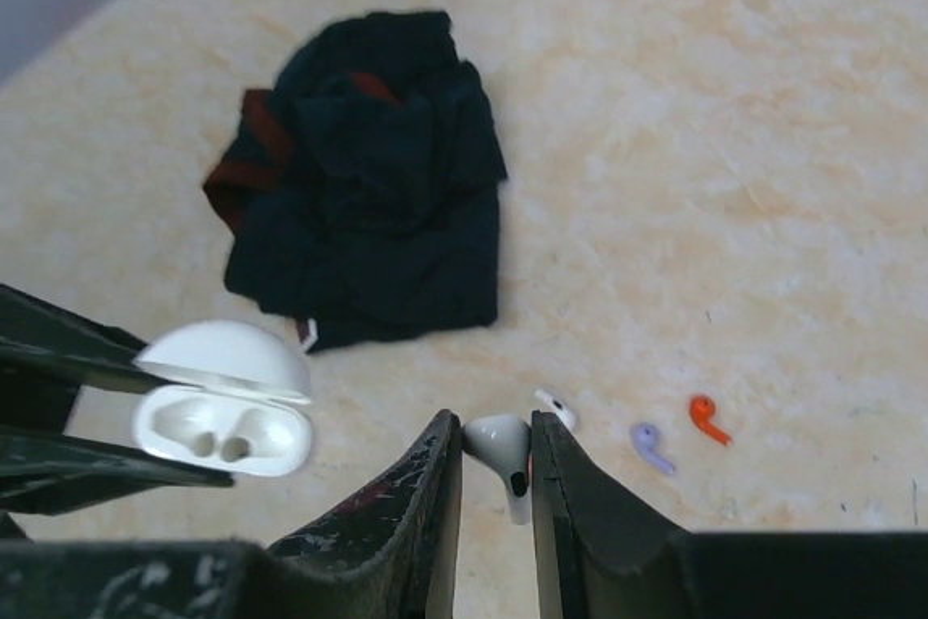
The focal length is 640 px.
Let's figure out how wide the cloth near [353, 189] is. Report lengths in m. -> Roughly 0.208 m
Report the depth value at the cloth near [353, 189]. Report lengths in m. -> Roughly 0.383 m
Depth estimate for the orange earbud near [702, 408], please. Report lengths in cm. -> Roughly 36.6 cm
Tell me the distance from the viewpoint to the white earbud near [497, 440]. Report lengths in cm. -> Roughly 14.3 cm
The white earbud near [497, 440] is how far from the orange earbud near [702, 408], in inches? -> Roughly 9.8 in
